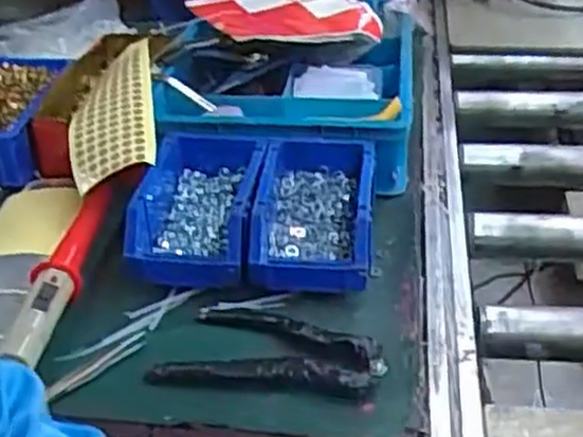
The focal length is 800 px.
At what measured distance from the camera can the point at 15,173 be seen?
2.749ft

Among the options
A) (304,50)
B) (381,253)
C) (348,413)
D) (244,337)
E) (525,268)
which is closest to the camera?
(348,413)

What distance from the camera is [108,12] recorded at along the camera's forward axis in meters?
1.149

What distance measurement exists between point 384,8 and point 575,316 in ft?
1.616

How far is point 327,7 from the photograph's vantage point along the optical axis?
1034 mm

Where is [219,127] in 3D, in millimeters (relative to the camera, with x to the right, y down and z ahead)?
(-72, -92, 804)

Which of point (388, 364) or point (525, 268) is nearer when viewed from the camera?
point (388, 364)

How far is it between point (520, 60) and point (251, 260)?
72.6cm

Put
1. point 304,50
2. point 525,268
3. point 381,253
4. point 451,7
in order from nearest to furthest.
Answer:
1. point 381,253
2. point 304,50
3. point 525,268
4. point 451,7

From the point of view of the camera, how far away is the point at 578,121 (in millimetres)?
1086

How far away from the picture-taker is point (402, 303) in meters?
0.681

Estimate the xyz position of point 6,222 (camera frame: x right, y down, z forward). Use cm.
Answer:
(-30.1, 0.4, 85.2)

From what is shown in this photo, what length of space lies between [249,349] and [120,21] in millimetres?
620

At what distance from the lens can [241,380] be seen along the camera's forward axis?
0.602 metres

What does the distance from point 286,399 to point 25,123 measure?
0.436m

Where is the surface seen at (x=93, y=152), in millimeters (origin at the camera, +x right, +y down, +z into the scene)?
(-188, -63, 765)

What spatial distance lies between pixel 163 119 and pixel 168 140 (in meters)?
0.024

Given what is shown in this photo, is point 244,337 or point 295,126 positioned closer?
point 244,337

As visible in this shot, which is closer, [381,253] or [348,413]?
[348,413]

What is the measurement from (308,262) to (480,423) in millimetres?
195

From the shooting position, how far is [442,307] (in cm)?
70.7

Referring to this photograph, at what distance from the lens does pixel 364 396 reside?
1.925 ft

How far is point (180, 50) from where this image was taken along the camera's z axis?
948 mm
